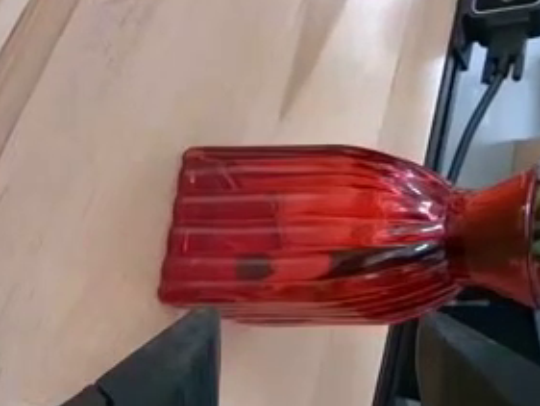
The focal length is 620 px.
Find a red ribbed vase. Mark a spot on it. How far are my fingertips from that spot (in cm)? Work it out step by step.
Where the fingertips would meet: at (328, 343), depth: about 11.0 cm
Red ribbed vase: at (306, 237), depth: about 17.4 cm
Forward = object depth - fingertip depth = 17.4 - 11.0 = 6.4 cm
Right of the fingertips: about 0.0 cm
Down from the fingertips: about -1.8 cm
Total distance = sqrt(forward^2 + right^2 + down^2) = sqrt(6.4^2 + 0.0^2 + (-1.8)^2) = 6.6 cm
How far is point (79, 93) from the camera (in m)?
0.171
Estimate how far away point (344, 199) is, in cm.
17.3
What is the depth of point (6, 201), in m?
0.153
